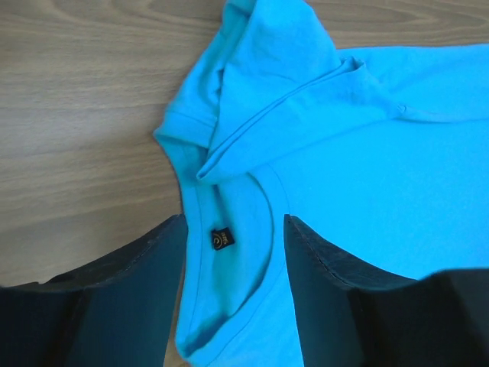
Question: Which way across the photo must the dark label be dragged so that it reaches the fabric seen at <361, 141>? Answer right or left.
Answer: Right

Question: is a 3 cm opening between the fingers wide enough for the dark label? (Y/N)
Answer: Y

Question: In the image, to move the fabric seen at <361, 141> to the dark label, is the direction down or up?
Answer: Down

